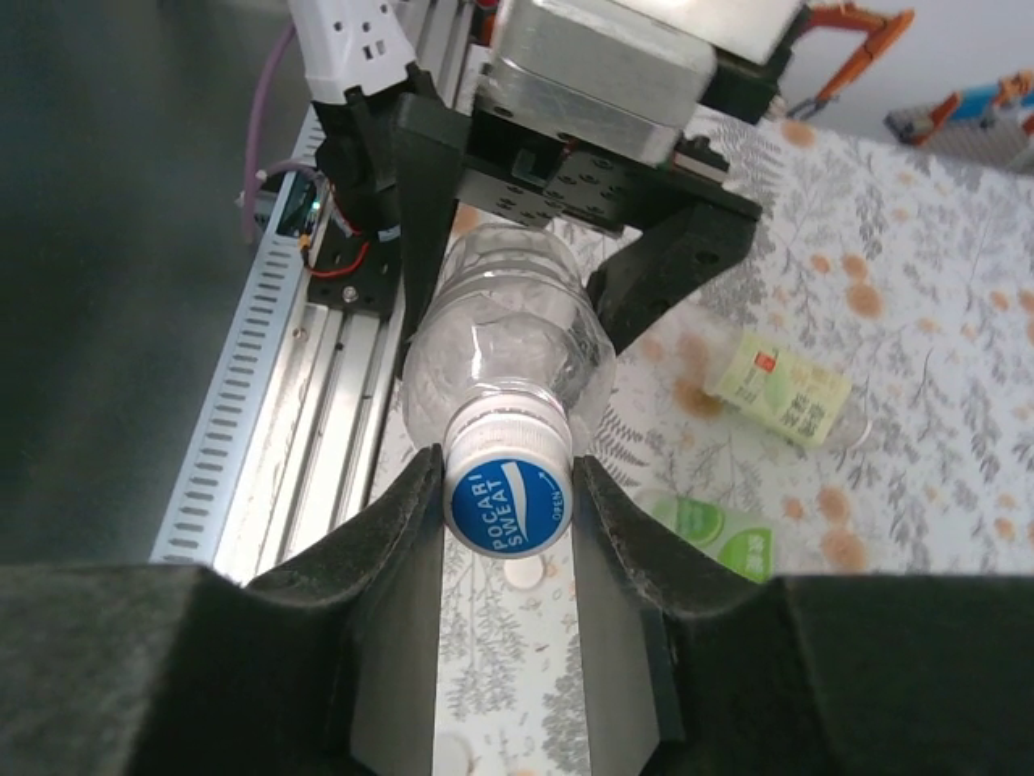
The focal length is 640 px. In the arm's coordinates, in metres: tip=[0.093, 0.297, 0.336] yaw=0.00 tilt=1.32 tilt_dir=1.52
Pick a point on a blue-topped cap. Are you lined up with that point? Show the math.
Blue-topped cap: pixel (508, 498)
Spot straight below the gripper: (512, 467)
Gap right in the picture: about -0.002 m
Gap up in the picture: about -0.010 m
Picture right, in the arm's axes = (cos(yaw), sin(yaw)) = (cos(0.00), sin(0.00)) = (1.000, 0.000)
Picture up, in the arm's axes = (-sin(yaw), cos(yaw)) = (0.000, 1.000)
Move = gap right * picture right + gap up * picture up = -0.002 * (1.000, 0.000) + (-0.010) * (0.000, 1.000) = (-0.002, -0.010) m
New position = tip + move = (0.093, 0.297) + (-0.002, -0.010) = (0.091, 0.287) m
Distance to move = sqrt((-0.002)^2 + (-0.010)^2) = 0.010 m
Lined up (within 0.02 m)? 0.010 < 0.02, so yes
